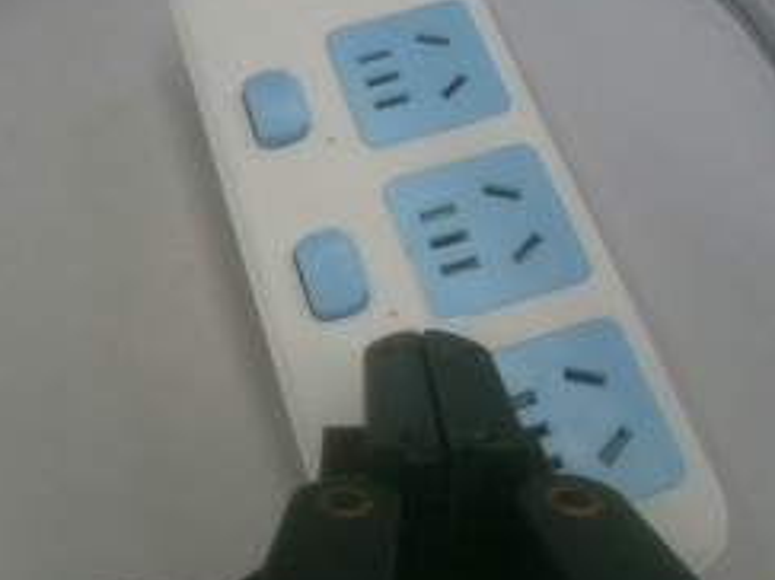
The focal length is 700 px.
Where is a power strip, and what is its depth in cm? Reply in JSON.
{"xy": [413, 224], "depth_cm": 14.1}
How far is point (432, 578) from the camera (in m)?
0.08
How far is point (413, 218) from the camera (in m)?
0.14
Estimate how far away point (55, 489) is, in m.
0.15
